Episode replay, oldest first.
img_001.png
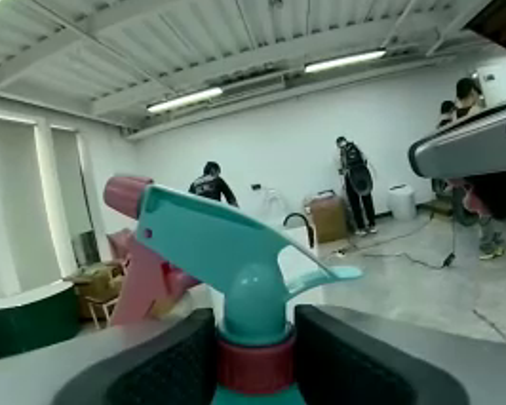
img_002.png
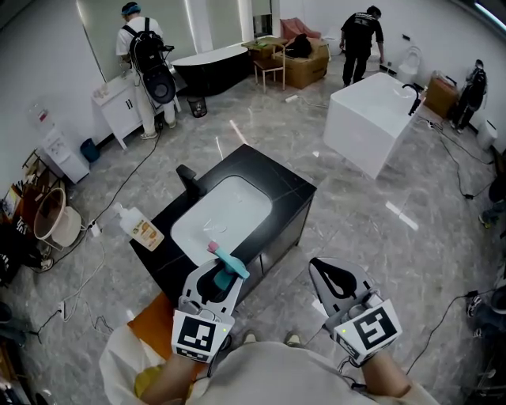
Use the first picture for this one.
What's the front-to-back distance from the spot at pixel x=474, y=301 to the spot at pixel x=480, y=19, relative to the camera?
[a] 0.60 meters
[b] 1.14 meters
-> [b] 1.14 meters
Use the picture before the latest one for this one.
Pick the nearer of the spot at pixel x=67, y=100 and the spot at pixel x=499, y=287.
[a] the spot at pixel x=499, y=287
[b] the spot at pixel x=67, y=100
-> [a] the spot at pixel x=499, y=287
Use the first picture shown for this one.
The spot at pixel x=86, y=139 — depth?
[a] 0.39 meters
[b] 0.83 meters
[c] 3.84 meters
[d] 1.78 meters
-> [c] 3.84 meters
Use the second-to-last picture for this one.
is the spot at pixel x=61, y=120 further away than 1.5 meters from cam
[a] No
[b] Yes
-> [b] Yes
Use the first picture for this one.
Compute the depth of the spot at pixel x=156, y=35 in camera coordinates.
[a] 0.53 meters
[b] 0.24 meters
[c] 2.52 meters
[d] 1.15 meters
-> [c] 2.52 meters
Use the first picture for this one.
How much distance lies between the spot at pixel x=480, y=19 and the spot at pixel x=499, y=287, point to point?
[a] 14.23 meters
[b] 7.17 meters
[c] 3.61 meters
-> [c] 3.61 meters
